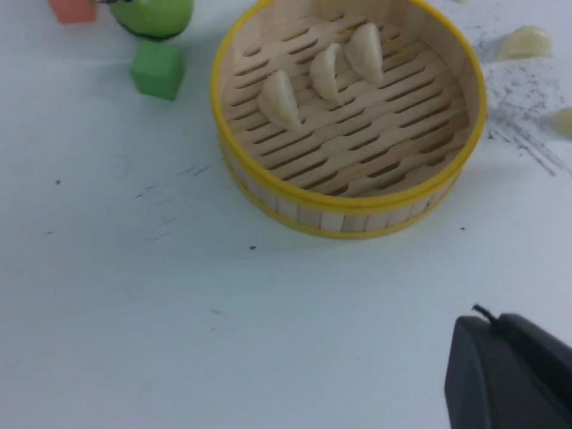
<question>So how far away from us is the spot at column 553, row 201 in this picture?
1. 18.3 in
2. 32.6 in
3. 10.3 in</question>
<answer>1</answer>
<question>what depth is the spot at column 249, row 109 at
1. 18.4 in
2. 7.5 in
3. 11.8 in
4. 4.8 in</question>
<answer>1</answer>
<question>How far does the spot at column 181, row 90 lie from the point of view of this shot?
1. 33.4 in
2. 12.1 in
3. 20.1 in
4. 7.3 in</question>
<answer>3</answer>
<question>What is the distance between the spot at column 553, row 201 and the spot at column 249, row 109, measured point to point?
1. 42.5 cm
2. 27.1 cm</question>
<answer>2</answer>
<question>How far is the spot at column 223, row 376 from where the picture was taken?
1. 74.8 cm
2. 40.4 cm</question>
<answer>2</answer>
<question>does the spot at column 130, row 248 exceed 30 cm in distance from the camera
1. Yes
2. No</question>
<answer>1</answer>
